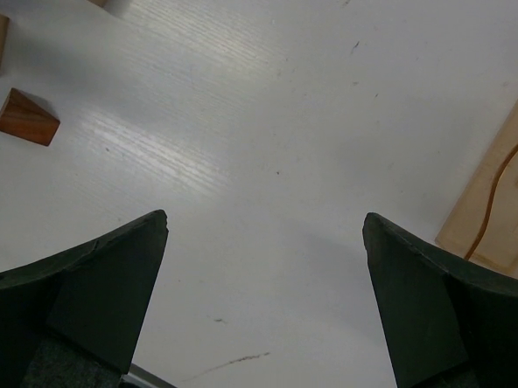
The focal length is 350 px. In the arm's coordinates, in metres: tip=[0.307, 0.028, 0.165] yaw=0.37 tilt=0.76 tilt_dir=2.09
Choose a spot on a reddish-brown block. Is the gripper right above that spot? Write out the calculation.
Reddish-brown block: pixel (23, 119)
Where the gripper would land: (297, 175)
Gap right in the image ≈ -0.249 m
Gap up in the image ≈ 0.049 m
Image right, in the arm's axes = (cos(yaw), sin(yaw)) = (cos(0.37), sin(0.37)) = (0.932, 0.362)
Image up, in the arm's axes = (-sin(yaw), cos(yaw)) = (-0.362, 0.932)
Move = gap right · image right + gap up · image up = -0.249 · (0.932, 0.362) + 0.049 · (-0.362, 0.932) = (-0.250, -0.044) m
Target = tip + move = (0.307, 0.028) + (-0.250, -0.044) = (0.057, -0.016) m
Length of the move = √((-0.250)² + (-0.044)²) = 0.254 m
Lined up (within 0.02 m)? 0.254 ≥ 0.02, so no
